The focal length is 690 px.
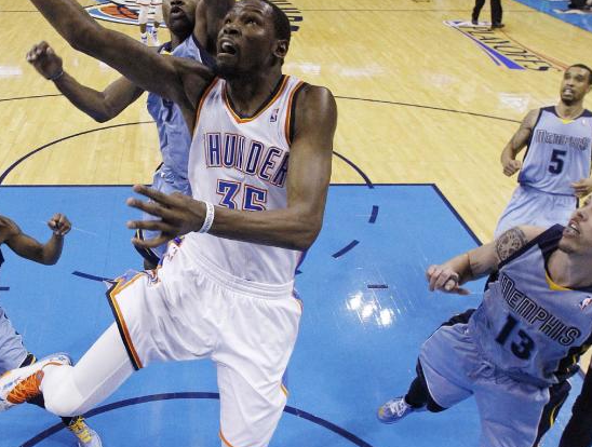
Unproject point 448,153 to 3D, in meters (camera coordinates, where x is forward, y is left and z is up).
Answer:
(8.02, -1.73, 0.79)

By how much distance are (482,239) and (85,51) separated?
454 centimetres

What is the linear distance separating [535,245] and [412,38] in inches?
428

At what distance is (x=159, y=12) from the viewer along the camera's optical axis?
13303mm

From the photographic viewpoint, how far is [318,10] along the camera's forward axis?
1513 centimetres

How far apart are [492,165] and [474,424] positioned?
4183 mm

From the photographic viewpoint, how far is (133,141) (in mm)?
7937

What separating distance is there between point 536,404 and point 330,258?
2.96m

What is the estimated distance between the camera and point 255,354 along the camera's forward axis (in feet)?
8.63

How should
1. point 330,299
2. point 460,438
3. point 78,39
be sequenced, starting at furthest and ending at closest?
point 330,299
point 460,438
point 78,39

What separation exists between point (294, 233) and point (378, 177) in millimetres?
5274

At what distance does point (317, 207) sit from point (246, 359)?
2.47 feet

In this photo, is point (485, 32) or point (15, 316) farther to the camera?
point (485, 32)

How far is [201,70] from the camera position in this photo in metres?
2.60

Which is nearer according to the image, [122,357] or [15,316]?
[122,357]

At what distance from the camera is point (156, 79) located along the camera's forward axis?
251 centimetres

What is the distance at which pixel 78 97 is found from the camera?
9.81 ft

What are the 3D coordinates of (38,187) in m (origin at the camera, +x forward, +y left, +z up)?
(6.63, 2.52, 0.35)

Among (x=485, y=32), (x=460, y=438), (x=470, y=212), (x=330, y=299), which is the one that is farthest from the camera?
(x=485, y=32)

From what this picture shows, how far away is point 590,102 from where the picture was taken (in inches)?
391

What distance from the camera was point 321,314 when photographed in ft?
16.4

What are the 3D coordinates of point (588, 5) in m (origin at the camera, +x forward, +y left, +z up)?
(16.01, -6.48, 4.84)
